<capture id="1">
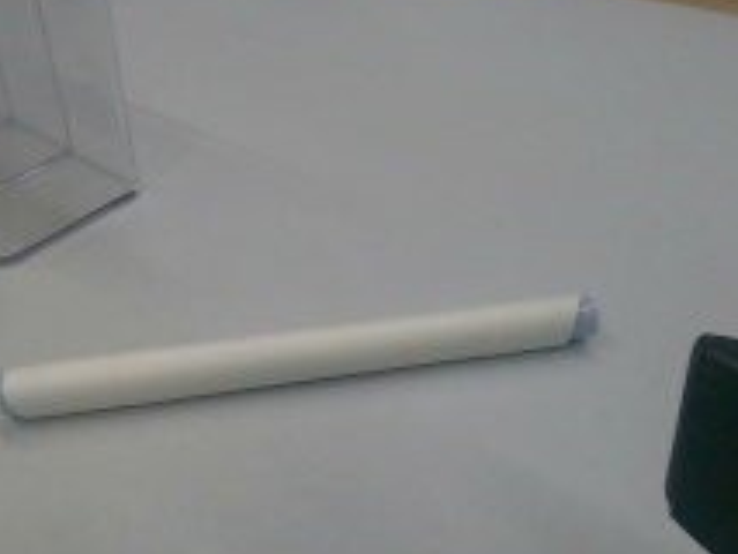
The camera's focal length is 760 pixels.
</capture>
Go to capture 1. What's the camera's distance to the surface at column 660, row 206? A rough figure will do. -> 26 centimetres
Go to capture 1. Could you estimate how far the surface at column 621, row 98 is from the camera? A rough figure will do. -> 32 centimetres
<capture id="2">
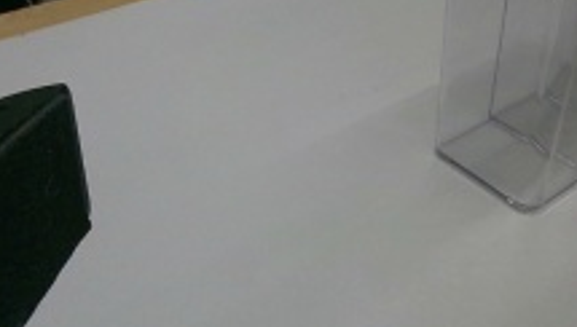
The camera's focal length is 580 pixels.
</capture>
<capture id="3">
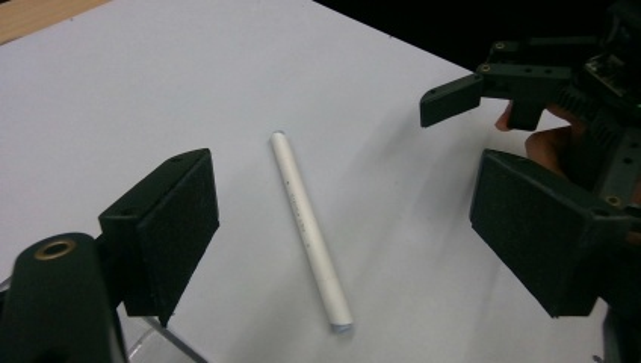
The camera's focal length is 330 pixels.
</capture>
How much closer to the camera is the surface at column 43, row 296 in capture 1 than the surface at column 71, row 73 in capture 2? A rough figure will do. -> 18 centimetres
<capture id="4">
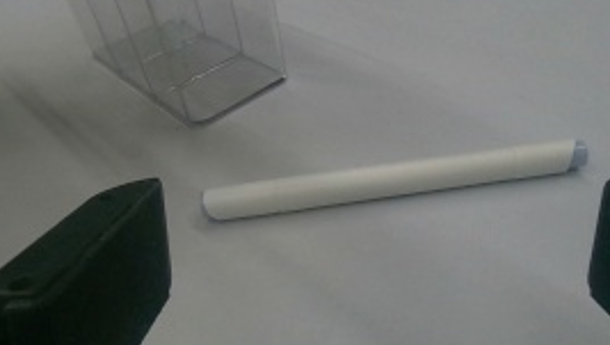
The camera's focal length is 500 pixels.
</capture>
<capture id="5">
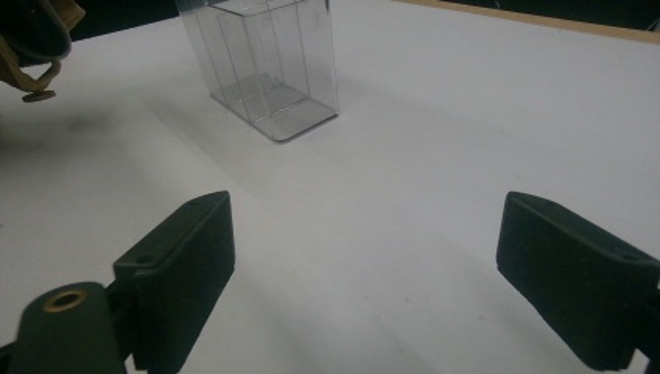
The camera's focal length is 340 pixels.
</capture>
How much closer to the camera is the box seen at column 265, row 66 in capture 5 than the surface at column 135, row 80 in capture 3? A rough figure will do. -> 8 centimetres
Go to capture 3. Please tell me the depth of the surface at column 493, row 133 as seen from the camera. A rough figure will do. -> 29 centimetres
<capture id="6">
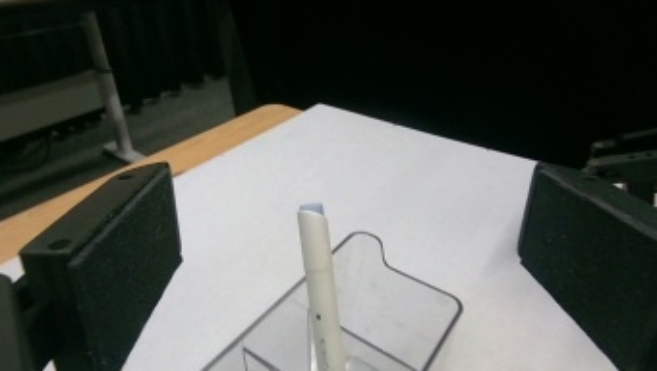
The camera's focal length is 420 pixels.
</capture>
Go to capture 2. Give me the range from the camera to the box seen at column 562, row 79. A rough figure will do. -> 21 centimetres
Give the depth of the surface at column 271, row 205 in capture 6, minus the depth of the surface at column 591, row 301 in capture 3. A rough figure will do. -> 34 centimetres
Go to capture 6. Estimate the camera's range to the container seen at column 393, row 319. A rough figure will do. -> 22 centimetres
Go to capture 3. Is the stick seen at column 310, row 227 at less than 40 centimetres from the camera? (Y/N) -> Y
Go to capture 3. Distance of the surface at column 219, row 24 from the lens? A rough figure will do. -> 34 centimetres
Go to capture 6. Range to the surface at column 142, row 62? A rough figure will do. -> 231 centimetres
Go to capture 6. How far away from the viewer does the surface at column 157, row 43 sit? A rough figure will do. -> 234 centimetres
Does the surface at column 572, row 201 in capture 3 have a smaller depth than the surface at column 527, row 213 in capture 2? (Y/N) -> Y
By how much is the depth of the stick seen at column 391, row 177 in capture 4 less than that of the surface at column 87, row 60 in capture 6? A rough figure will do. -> 173 centimetres
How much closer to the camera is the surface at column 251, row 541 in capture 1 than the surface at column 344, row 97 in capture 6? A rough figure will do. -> 95 centimetres
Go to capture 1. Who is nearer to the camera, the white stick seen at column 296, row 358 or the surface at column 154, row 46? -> the white stick seen at column 296, row 358
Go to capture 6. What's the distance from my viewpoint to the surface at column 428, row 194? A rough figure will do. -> 44 centimetres
